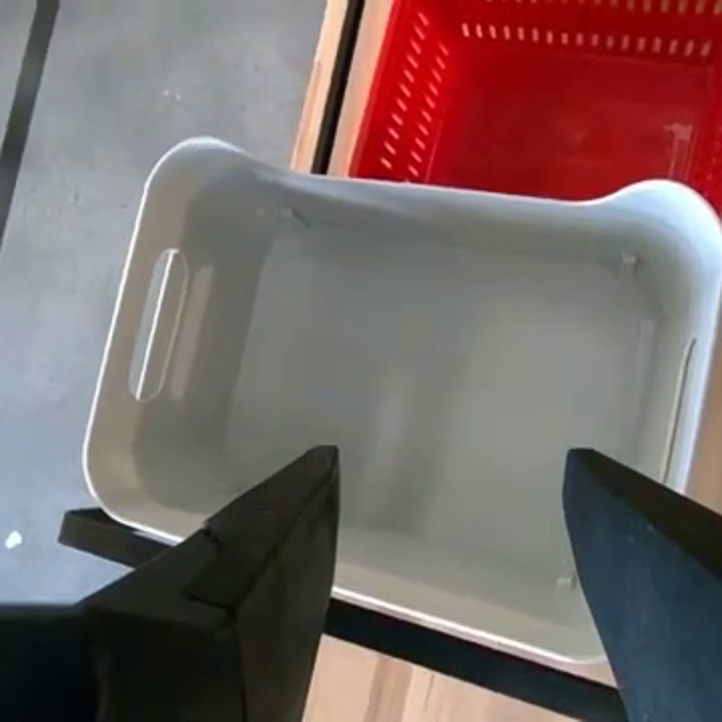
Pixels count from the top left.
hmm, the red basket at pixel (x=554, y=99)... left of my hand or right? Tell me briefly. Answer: Confirmed: right.
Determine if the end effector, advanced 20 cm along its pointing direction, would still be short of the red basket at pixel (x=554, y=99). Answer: yes
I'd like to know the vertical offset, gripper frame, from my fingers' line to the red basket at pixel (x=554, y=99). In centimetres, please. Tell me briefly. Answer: Just 7.2 cm up.
